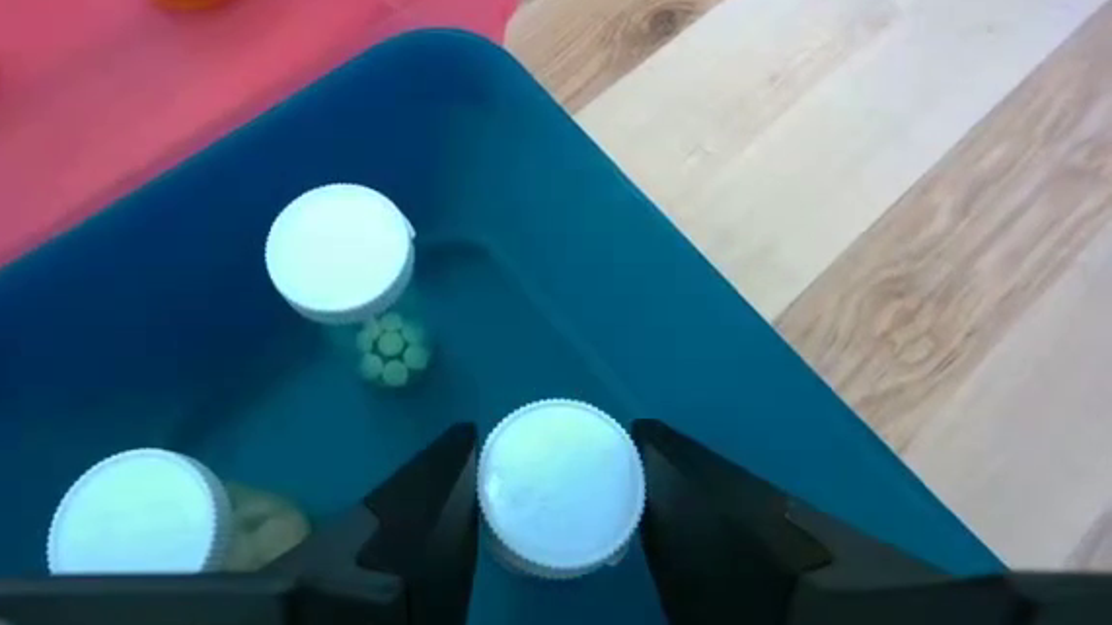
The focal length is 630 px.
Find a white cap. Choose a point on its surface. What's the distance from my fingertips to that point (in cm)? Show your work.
Where the fingertips would meet: pixel (552, 449), depth ≈ 11.0 cm
White cap: pixel (509, 518), depth ≈ 8.7 cm
Forward = object depth - fingertip depth = 8.7 - 11.0 = -2.3 cm
Right of the fingertips ≈ -0.8 cm
Down from the fingertips ≈ 0.6 cm
Distance = sqrt(forward^2 + right^2 + down^2) = sqrt((-2.3)^2 + (-0.8)^2 + 0.6^2) = 2.5 cm
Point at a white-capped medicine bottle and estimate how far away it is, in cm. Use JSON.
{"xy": [561, 483], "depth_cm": 8.9}
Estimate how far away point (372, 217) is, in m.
0.115
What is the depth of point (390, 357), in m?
0.166
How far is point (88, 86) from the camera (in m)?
0.205
